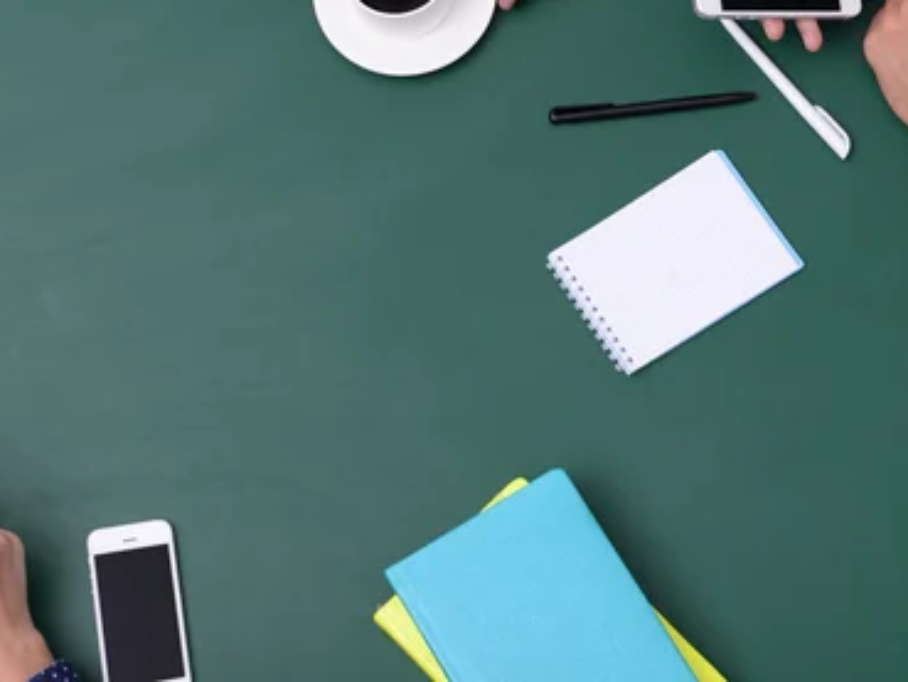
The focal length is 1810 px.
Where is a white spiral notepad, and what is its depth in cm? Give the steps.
Pixel: (673, 262)
Edge pixels: (579, 313), (766, 212)
Size in the image = sqrt((766 - 579)^2 + (313 - 212)^2) = 213 px
Physical size ≈ 14.7 cm
Depth = focal length * physical size / size in the image = 1810 * 14.7 / 213 = 124.9 cm
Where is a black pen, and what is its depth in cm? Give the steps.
Pixel: (645, 107)
Edge pixels: (549, 116), (756, 97)
Size in the image = sqrt((756 - 549)^2 + (116 - 97)^2) = 208 px
Physical size ≈ 14.5 cm
Depth = focal length * physical size / size in the image = 1810 * 14.5 / 208 = 126.2 cm
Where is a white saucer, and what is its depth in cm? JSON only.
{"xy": [407, 38], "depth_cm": 126.9}
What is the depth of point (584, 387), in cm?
124.9
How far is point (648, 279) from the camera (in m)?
1.247
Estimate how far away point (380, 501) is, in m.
1.247
